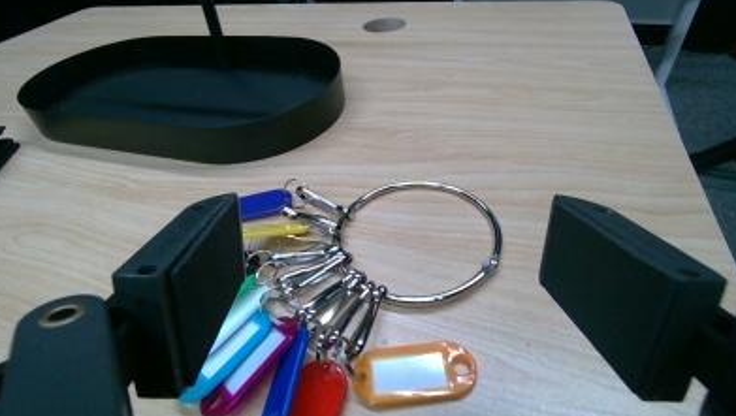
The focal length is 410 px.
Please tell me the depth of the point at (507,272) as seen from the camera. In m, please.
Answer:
0.194 m.
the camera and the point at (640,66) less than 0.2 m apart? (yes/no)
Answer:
No.
